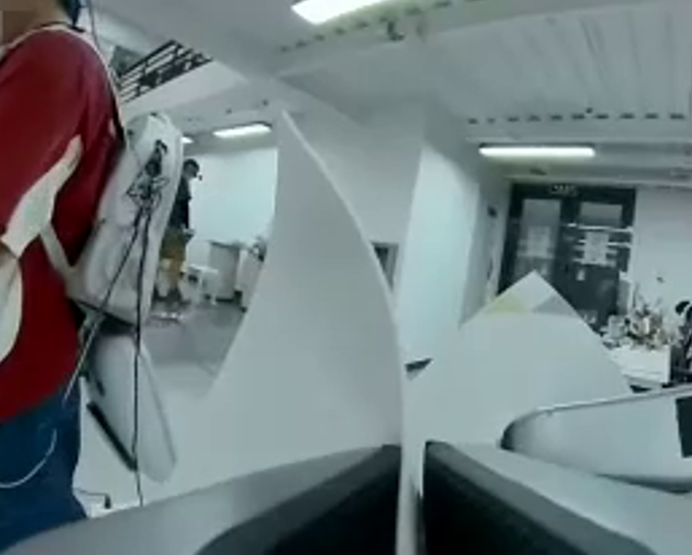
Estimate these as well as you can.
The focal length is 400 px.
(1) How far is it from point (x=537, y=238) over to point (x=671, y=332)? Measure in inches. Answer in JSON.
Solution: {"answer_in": 91.2}
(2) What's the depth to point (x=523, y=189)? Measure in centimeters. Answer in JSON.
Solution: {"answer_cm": 508.6}
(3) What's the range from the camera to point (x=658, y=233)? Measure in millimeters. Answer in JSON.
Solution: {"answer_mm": 4012}
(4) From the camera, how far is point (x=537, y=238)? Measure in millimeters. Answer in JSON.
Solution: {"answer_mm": 4964}
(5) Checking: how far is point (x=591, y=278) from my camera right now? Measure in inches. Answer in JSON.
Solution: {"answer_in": 178.1}
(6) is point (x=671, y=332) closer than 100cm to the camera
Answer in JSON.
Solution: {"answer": false}
